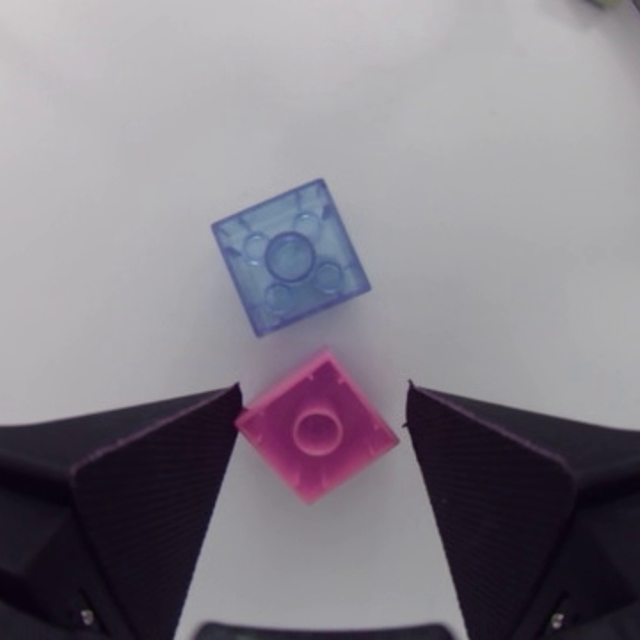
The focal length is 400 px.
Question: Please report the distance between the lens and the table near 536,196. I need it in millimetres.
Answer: roughly 125 millimetres

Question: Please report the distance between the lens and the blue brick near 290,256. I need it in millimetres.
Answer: roughly 101 millimetres

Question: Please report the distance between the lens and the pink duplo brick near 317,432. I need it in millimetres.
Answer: roughly 101 millimetres

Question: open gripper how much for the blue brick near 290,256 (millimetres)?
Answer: roughly 31 millimetres

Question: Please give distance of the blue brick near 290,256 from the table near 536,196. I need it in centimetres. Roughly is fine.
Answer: roughly 9 centimetres

